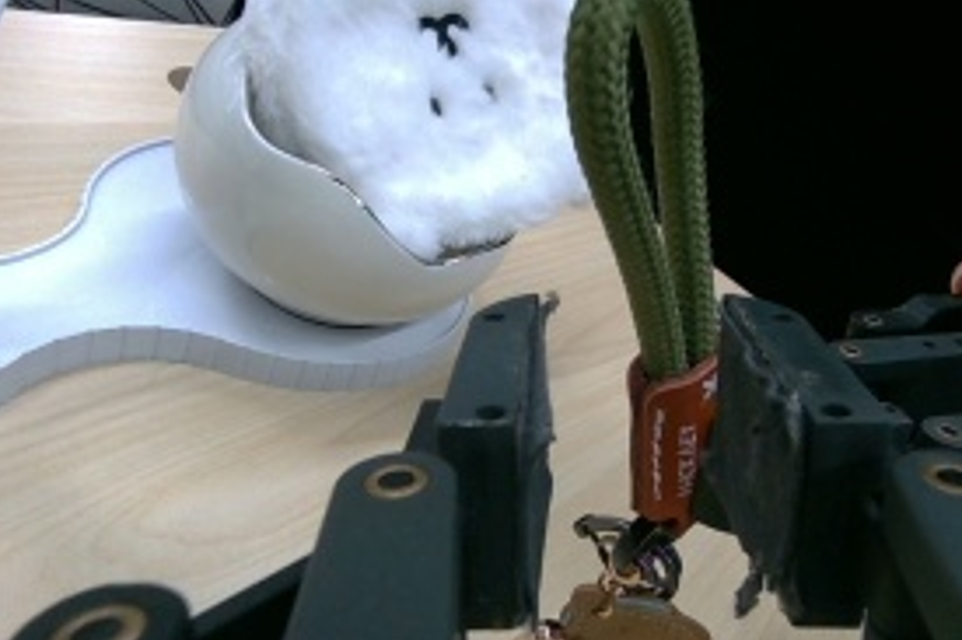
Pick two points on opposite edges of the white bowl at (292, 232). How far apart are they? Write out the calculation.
True span ≈ 11.0 cm
Opposite edges: (184, 112), (433, 310)
Span in pixels = √((433 - 184)² + (310 - 112)²) = 318 px
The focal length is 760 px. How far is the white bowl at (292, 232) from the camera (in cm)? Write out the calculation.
Distance from the camera = focal length × true span / span in pixels = 760 × 11.0 / 318 = 26.3 cm
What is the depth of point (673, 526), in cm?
13.0
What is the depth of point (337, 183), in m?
0.24
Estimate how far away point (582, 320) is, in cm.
41.8
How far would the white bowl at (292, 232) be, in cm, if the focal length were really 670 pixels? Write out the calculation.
Distance from the camera = focal length × true span / span in pixels = 670 × 11.0 / 318 = 23.2 cm
